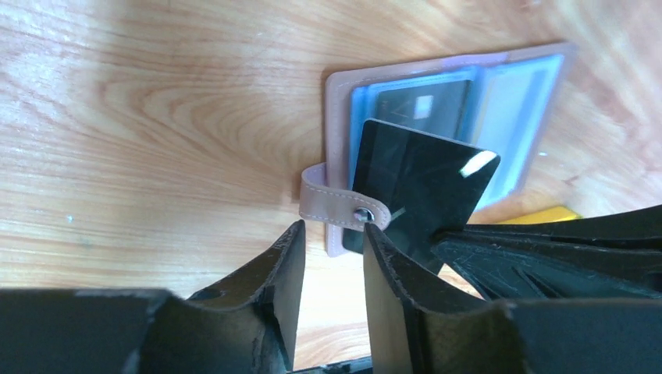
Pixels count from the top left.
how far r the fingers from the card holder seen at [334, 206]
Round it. 1 centimeter
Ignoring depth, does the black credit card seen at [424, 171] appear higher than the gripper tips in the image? yes
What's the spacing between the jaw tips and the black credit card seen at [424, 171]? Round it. 5 centimeters
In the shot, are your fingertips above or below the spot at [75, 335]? above
